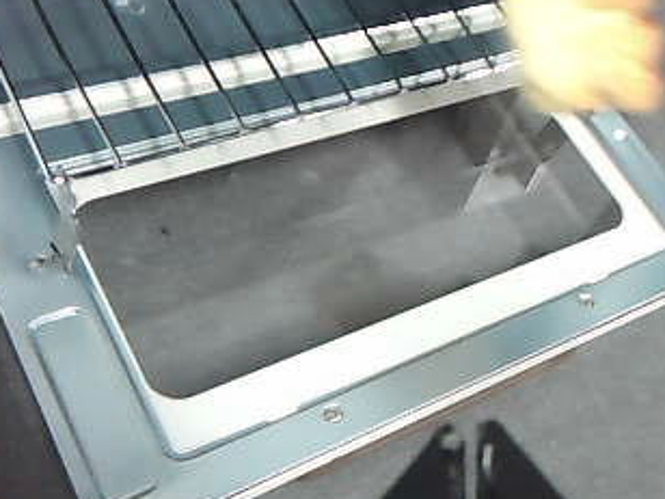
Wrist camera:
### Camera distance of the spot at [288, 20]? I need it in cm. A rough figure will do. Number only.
46

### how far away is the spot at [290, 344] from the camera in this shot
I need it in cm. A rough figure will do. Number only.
41

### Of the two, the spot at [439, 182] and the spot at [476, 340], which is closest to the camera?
spot at [476, 340]

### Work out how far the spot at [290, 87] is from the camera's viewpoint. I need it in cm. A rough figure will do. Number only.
43

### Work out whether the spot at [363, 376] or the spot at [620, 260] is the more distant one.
spot at [620, 260]

